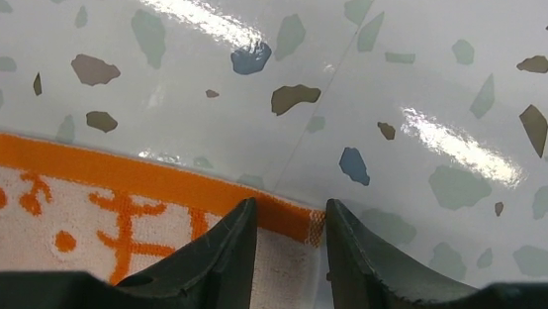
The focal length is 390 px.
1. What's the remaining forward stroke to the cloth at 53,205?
11 millimetres.
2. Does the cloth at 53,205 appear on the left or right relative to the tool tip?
Left.
